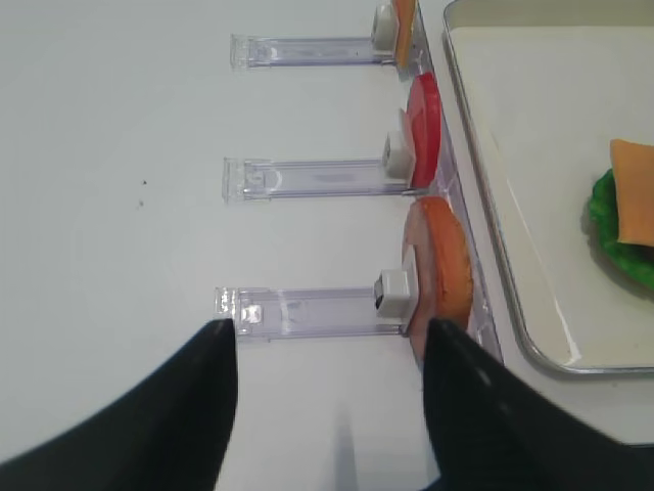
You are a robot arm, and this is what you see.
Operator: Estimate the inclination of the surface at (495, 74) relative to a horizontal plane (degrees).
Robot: 1°
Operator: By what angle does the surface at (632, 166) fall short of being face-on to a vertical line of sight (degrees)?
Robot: 4°
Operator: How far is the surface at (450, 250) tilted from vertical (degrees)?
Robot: 83°
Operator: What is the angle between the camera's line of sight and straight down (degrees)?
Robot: 29°
